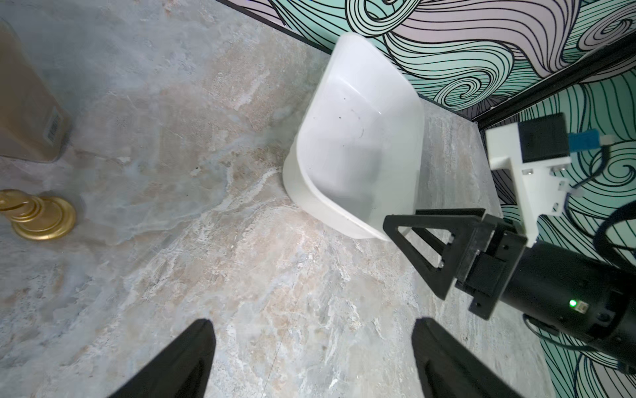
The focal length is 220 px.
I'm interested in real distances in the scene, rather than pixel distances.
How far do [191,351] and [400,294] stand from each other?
29.0 centimetres

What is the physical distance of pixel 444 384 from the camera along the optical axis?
0.075 meters

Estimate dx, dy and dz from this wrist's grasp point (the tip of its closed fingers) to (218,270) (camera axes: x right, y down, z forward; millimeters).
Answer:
(-87, 8, 109)

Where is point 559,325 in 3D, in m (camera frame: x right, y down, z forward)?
(0.183, 0.085, 0.164)

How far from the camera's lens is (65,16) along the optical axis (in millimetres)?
196

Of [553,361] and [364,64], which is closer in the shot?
[364,64]

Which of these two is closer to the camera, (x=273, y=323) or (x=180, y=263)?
(x=180, y=263)

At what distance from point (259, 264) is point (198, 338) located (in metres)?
0.141

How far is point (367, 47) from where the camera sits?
0.334 meters

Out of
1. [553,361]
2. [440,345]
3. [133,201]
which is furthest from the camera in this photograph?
[553,361]

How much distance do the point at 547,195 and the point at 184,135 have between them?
12.80 inches

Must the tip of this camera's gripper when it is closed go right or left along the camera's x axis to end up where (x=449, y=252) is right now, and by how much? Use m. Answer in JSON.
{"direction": "right", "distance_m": 0.114}

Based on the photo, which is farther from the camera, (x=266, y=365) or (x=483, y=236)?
(x=266, y=365)

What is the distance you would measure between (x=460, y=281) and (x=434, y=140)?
36.2 centimetres

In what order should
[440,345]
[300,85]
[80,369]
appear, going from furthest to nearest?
[300,85] → [80,369] → [440,345]

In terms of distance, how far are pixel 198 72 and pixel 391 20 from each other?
31.8 cm

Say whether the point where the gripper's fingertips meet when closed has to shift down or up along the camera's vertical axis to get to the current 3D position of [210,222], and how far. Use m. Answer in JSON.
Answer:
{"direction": "up", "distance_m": 0.033}

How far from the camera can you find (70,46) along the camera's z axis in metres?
0.192

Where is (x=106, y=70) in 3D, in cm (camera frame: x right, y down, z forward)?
(-18.7, -11.2, 20.1)

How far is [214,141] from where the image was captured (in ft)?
0.766

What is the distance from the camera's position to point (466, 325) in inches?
14.30

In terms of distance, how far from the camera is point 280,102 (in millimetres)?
289

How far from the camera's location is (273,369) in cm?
20.6

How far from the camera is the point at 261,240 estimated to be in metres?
0.232

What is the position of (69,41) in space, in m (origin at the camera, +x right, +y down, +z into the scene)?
(-0.212, -0.131, 0.193)

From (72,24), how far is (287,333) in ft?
1.080

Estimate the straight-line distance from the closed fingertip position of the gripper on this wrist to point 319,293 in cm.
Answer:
15.9
